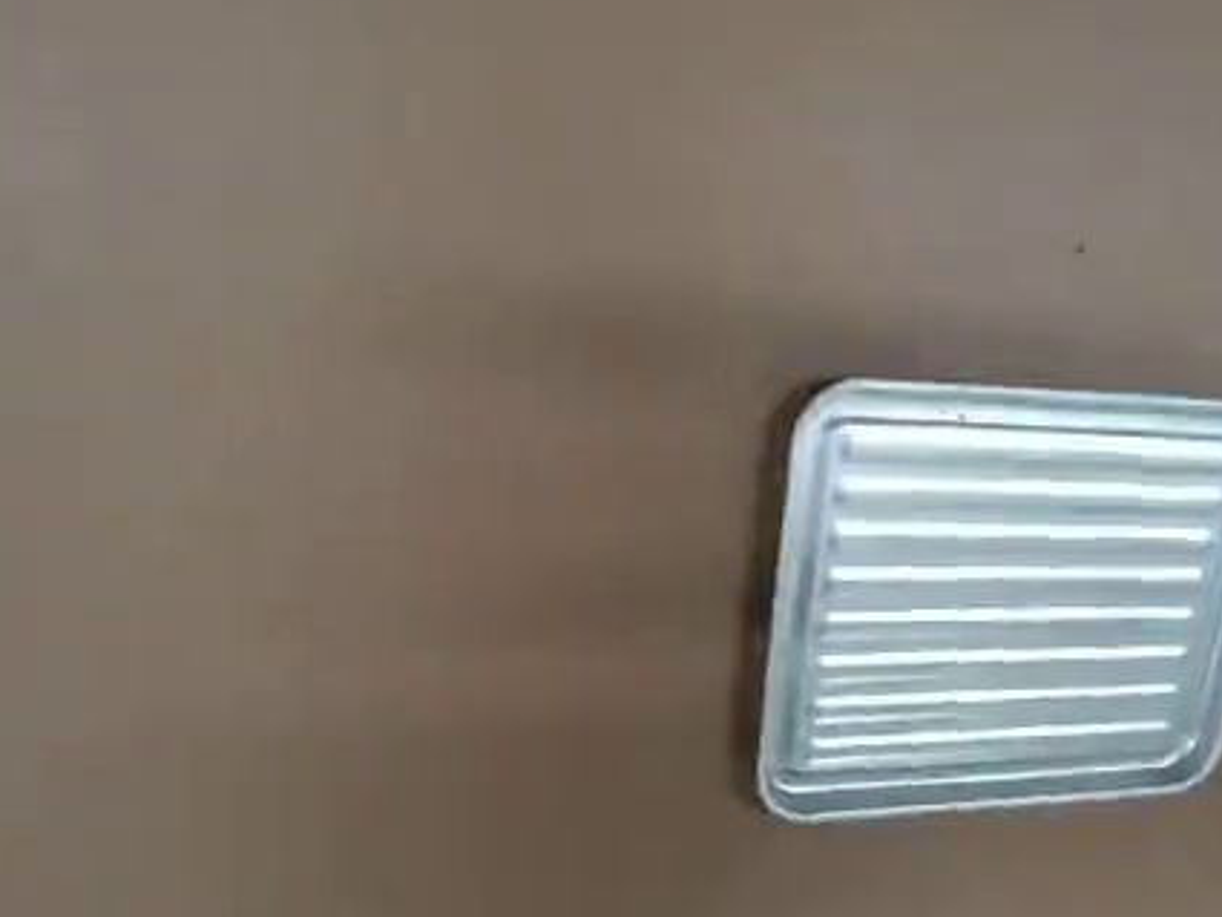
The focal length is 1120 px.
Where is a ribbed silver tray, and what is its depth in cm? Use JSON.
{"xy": [1022, 576], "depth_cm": 51.5}
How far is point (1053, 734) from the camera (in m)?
0.549
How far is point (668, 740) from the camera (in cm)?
49.1
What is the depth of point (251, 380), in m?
0.397
